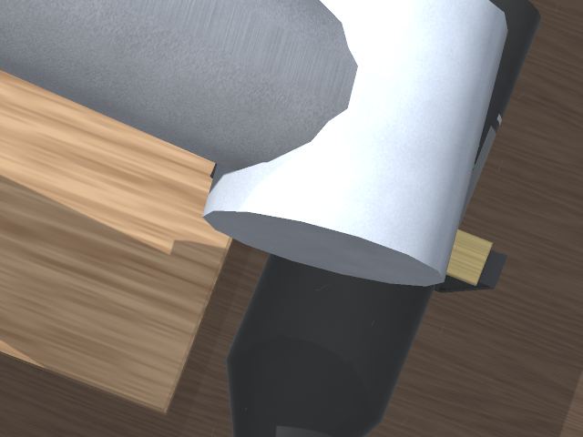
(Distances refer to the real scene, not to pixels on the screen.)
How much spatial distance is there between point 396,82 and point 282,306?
0.325 m

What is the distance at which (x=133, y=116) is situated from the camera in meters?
0.584

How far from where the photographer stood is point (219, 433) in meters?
1.815

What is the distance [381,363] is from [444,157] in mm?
316

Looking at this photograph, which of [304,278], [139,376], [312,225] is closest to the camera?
[312,225]

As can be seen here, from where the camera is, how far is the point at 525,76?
1894mm

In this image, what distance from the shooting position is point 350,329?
903 millimetres

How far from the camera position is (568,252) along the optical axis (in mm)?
1864

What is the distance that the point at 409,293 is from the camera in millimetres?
919

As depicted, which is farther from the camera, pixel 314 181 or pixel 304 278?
pixel 304 278

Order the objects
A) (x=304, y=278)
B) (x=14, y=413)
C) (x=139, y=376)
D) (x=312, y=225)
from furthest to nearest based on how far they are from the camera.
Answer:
(x=14, y=413) > (x=139, y=376) > (x=304, y=278) > (x=312, y=225)

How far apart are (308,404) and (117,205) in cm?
21.0

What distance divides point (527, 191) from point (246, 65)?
1.322 metres

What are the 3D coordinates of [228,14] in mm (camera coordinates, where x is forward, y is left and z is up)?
(573, 20, 65)

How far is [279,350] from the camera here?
90.4cm

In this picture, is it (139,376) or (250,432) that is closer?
(250,432)

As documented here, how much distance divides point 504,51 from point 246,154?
1.203 ft

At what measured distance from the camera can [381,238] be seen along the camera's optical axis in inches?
23.46

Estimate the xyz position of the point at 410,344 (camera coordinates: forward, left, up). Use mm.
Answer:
(934, -62, -65)

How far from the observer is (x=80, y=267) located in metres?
1.041

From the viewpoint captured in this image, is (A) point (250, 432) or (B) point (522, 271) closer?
(A) point (250, 432)

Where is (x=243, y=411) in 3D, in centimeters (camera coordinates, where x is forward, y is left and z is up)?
(91.8, 2.4, -9.9)

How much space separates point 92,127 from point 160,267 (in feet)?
0.303
